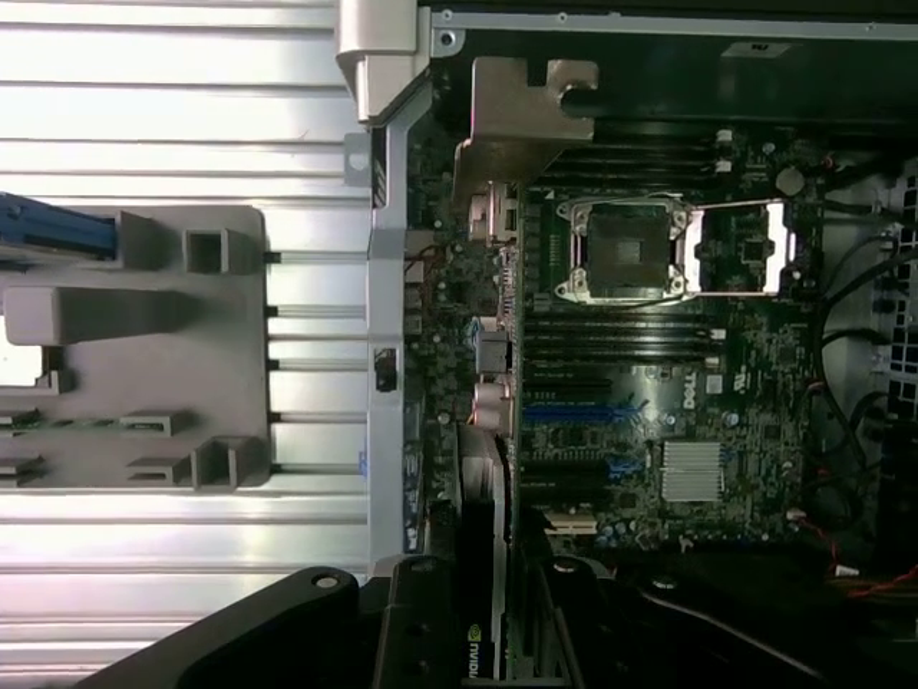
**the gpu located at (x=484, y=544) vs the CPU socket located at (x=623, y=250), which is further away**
the CPU socket

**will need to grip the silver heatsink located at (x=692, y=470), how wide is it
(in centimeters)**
4.3 cm

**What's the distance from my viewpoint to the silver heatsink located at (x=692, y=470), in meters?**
0.411 m

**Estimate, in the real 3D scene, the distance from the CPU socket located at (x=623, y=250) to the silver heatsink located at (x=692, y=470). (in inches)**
6.6 in

